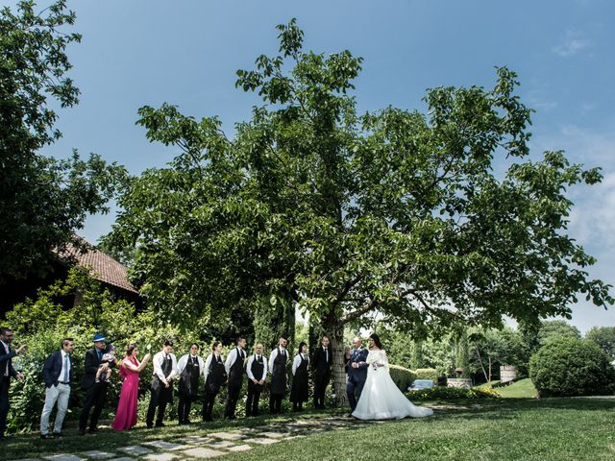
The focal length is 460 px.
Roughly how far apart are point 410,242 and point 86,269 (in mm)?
15693

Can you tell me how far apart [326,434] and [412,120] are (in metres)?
9.67

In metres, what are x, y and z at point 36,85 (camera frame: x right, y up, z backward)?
(-9.92, 5.30, -16.78)

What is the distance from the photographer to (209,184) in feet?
37.9

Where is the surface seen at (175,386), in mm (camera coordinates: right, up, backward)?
(-4191, -4954, -14516)

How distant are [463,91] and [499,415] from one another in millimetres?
8214

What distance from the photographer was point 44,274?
16734 millimetres

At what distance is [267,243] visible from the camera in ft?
35.3

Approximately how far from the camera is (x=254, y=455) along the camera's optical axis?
21.4ft

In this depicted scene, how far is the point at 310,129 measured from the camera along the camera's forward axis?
13.1 metres

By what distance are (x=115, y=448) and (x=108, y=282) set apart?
20.5m

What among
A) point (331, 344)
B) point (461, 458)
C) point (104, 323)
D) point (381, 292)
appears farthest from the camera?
point (104, 323)

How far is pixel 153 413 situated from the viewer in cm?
1099

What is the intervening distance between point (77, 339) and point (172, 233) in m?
4.64

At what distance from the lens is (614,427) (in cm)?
782

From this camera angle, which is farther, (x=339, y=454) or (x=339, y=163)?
(x=339, y=163)

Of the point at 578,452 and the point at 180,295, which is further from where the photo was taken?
the point at 180,295

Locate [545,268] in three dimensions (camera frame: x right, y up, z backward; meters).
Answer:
(6.26, -1.00, -12.05)

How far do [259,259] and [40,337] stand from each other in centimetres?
635

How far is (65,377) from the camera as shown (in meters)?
9.28

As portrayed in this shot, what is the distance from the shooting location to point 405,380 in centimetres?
2936

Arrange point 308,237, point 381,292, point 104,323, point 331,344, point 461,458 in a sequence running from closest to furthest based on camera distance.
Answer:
point 461,458, point 381,292, point 308,237, point 331,344, point 104,323

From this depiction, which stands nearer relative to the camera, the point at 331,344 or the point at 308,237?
the point at 308,237
